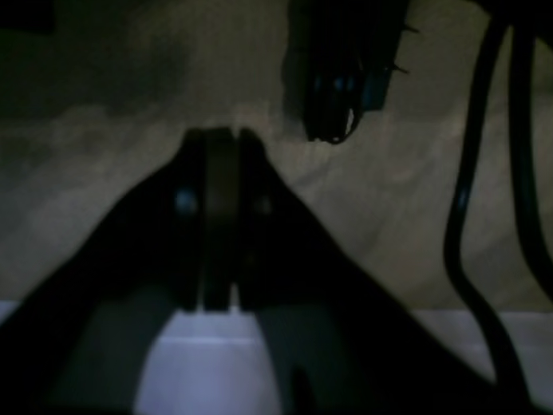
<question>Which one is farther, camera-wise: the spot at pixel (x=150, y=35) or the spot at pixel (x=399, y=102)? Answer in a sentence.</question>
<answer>It would be the spot at pixel (x=399, y=102).</answer>
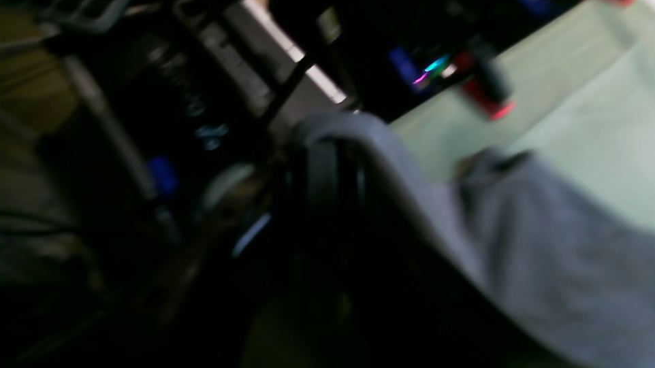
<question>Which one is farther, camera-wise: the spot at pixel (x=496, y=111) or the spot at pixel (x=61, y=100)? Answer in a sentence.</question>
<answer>It would be the spot at pixel (x=61, y=100).</answer>
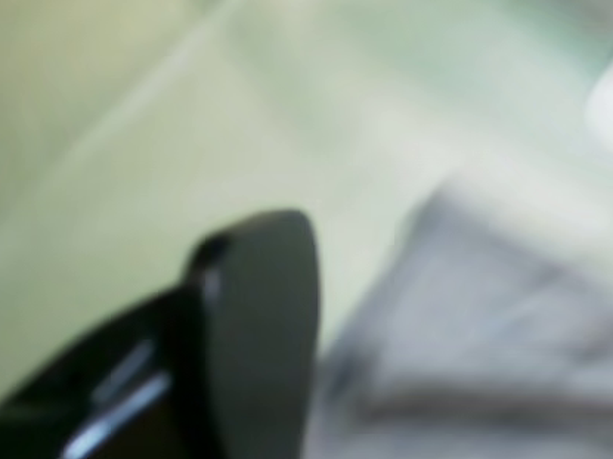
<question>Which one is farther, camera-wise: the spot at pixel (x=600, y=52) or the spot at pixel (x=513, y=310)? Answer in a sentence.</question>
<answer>It would be the spot at pixel (x=600, y=52).</answer>
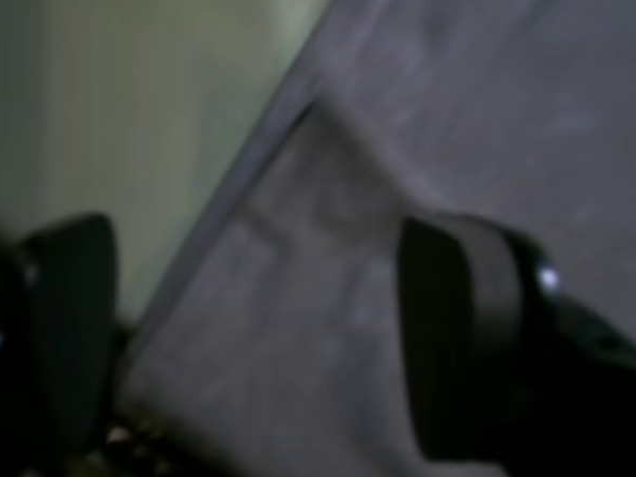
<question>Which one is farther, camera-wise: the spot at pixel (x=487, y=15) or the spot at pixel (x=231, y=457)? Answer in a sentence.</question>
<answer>It would be the spot at pixel (x=487, y=15).</answer>
